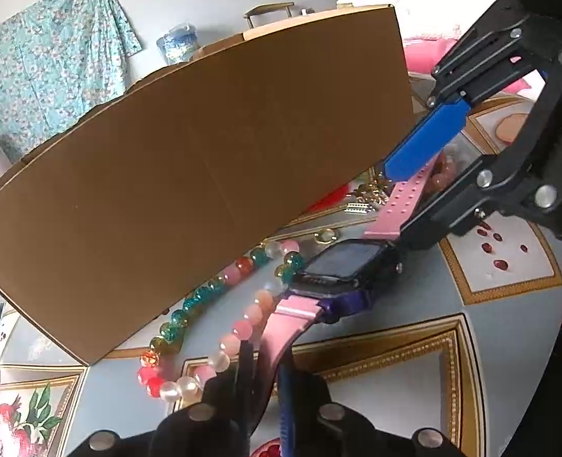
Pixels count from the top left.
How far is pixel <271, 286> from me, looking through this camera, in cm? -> About 15.8 cm.
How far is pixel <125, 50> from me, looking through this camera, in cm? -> About 158.8 cm.
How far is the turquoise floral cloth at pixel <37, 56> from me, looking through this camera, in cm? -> About 126.4 cm.
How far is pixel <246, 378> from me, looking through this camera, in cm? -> About 9.2 cm.
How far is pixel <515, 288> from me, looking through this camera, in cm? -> About 11.4 cm.
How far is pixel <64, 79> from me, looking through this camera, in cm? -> About 143.1 cm.
